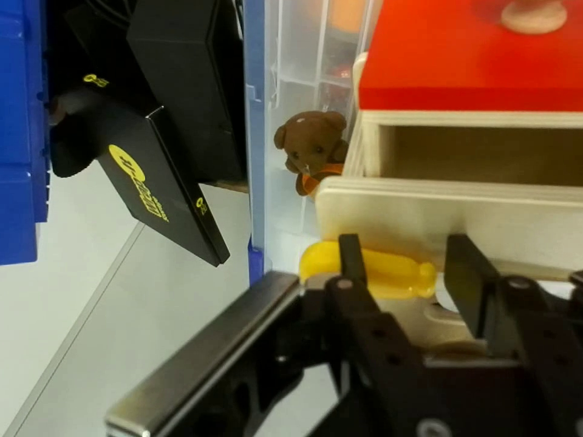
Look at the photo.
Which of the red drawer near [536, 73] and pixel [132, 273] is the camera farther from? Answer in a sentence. Out of the red drawer near [536, 73] and pixel [132, 273], the one further from the camera is pixel [132, 273].
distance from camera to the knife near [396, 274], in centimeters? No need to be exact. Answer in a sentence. The estimated depth of the knife near [396, 274] from the camera is 16 centimeters.
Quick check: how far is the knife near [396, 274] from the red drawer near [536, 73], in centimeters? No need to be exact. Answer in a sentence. The 3D distance between the knife near [396, 274] and the red drawer near [536, 73] comes to 8 centimeters.
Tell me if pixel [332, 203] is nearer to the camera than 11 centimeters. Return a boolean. False
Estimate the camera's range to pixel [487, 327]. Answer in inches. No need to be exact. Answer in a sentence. The range from the camera to pixel [487, 327] is 4 inches.
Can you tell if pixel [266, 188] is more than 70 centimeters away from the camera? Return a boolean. False
